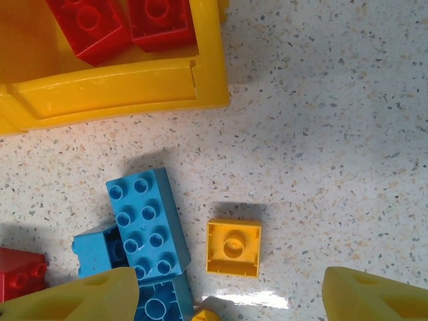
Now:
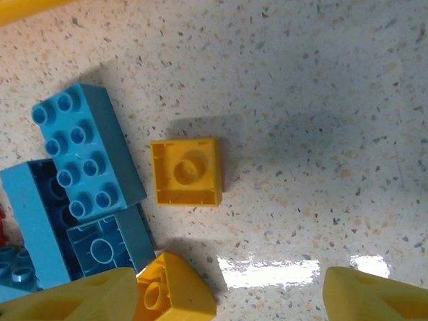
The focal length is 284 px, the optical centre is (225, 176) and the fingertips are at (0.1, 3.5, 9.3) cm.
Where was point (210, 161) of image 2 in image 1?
[254, 240]
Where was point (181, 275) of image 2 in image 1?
out of view
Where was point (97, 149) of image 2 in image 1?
[161, 224]
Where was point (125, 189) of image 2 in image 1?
[180, 257]
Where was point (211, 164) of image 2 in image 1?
[253, 243]
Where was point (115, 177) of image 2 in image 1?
[174, 247]
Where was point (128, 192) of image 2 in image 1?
[181, 259]
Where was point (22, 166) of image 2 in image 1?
[97, 234]
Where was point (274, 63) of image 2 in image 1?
[309, 169]
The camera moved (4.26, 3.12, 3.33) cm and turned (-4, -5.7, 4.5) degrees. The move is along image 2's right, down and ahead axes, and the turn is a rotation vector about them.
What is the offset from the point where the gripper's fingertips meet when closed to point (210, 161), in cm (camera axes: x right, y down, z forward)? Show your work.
Same point in image 1: (254, 240)
Lens distortion: small
Corrected for the turn = (254, 240) rotated by (4, 5.7, -4.5) degrees = (287, 217)
Disparity in x = 287 − 210 = 77 px
Pixels from centre = 287 − 225 = 62 px
Depth = (focal length × move right − pixels from centre × move ahead) ÷ disparity = (284 × 4.26 − 62 × 3.33) ÷ 77 = (1209.84 − 206.46) ÷ 77 = 1003.38 ÷ 77 = 13.0 cm
Right of the camera = (x − centre x) × depth ÷ focal length = (210 − 225) × 13.0 ÷ 284 = -0.7 cm
Down from the camera = (y − centre y) × depth ÷ focal length = (161 − 176) × 13.0 ÷ 284 = -0.7 cm
From the fingertips = (right, down, depth) − fingertips = (-0.7, -0.7, 13.0) − (0.1, 3.5, 9.3) = (-0.8, -4.2, 3.7) cm
Between the fingers? no
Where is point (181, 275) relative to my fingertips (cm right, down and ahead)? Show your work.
Same point in image 1: out of view, so can't triangulate
Depth ≈ 14.3 cm
Right of the camera = (x − centre x) × depth ÷ focal length = (181 − 225) × 14.3 ÷ 284 = -2.2 cm
Down from the camera = (y − centre y) × depth ÷ focal length = (275 − 176) × 14.3 ÷ 284 = 5.0 cm
From the fingertips = (right, down, depth) − fingertips = (-2.2, 5.0, 14.3) − (0.1, 3.5, 9.3) = (-2.3, 1.5, 5.0) cm
Between the fingers? no
